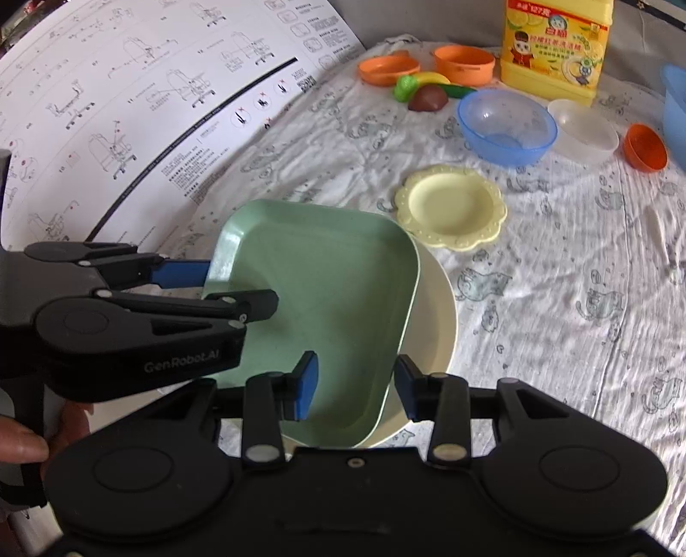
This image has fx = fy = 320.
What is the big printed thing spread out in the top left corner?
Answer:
It is a large white sheet printed with line drawings and text.
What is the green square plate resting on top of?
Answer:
The green square plate is on top of a round cream plate.
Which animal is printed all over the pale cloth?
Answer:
Cat
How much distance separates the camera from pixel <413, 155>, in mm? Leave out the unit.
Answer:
307
